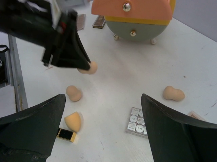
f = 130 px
Can you estimate how wide the sponges located at (73,93) actually is in m? A rough figure will do. Number only.
0.05
the depth at the case located at (66,135) in m? A rough figure will do. Number only.
0.33
Not the pixel distance, the real one: how far is the case located at (66,135) from the sponges located at (73,93) in m? A rough figure will do. Number only.
0.11
